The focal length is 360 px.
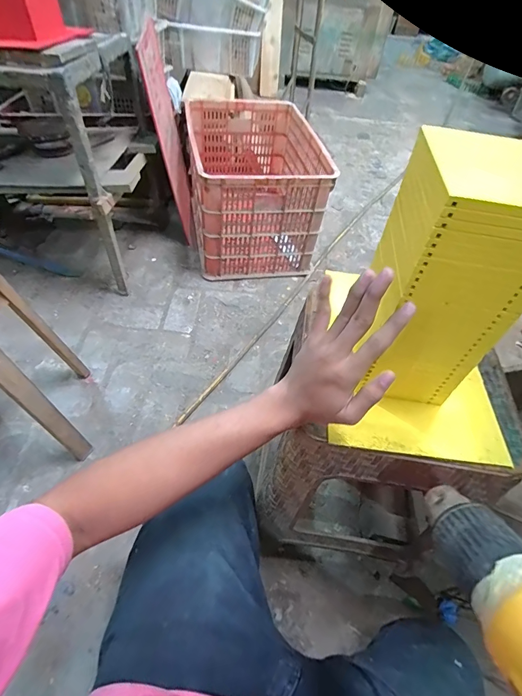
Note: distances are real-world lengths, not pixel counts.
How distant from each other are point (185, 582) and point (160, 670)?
0.085m

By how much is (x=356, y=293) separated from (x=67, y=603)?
78.0 centimetres

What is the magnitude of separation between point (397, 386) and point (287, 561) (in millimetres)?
502

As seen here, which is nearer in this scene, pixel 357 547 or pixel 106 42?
pixel 357 547

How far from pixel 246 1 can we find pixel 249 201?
1159 millimetres

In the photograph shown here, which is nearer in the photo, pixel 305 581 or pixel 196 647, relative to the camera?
pixel 196 647

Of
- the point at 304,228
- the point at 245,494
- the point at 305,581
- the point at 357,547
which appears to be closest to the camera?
the point at 245,494

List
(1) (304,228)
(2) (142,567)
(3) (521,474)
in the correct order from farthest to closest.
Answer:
(1) (304,228), (2) (142,567), (3) (521,474)

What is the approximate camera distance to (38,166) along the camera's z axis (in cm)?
110.0

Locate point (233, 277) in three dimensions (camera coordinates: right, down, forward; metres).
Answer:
(-0.101, -0.259, 1.318)

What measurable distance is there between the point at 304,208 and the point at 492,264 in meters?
0.939

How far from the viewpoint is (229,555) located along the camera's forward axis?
478 millimetres

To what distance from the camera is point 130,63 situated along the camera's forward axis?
1.056 meters

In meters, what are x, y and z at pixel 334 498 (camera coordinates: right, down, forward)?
(0.171, 0.351, 0.831)

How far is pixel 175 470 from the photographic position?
343mm

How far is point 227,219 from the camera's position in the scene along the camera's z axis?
3.707 ft

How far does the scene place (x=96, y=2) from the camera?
1139mm

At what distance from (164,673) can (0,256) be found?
4.708 ft

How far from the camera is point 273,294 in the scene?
1.278 m

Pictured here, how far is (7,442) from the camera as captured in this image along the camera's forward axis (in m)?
0.871

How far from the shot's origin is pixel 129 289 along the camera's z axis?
1.221 m

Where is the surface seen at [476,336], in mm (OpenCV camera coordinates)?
(214, -12, 354)
